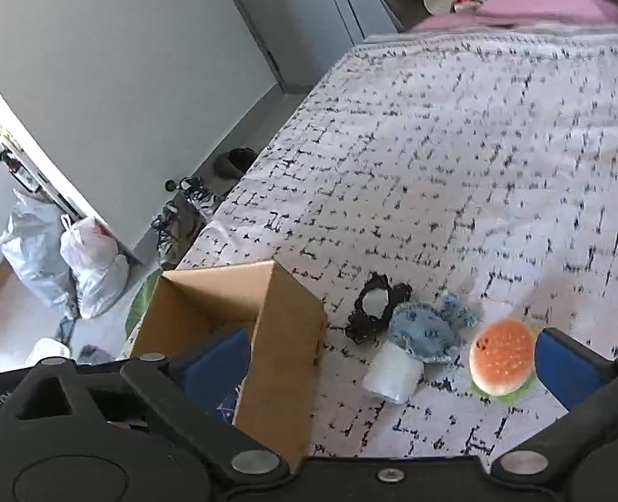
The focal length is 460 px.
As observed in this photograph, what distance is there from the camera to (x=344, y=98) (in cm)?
66.4

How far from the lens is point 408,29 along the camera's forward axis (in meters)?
0.813

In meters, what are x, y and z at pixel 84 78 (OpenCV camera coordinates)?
(-0.728, -0.515, 1.244)

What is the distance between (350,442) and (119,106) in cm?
135.7

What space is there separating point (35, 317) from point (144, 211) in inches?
30.83

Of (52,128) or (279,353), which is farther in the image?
(52,128)

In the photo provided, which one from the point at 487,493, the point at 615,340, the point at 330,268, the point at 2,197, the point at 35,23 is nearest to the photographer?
the point at 487,493

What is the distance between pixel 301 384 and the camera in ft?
1.210

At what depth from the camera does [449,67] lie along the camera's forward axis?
59.2 cm

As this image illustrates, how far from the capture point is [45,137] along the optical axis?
3.944 feet

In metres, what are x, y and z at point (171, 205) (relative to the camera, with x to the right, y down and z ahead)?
(-0.460, -0.146, 1.477)

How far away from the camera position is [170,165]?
1555mm

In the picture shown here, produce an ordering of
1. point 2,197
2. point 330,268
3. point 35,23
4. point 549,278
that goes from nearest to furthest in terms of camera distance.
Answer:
point 549,278
point 330,268
point 35,23
point 2,197

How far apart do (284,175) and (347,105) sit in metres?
0.145

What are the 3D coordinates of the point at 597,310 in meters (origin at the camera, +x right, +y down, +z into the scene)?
(0.216, 0.049, 0.296)

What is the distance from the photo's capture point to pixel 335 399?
0.382 m

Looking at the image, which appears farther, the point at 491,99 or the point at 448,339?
the point at 491,99

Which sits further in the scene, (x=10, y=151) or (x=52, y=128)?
(x=10, y=151)

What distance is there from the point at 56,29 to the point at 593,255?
145.6 centimetres

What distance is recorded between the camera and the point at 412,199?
0.479 m

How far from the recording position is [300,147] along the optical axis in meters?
0.642

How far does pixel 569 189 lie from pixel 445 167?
0.498ft

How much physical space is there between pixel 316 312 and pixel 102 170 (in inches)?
48.29
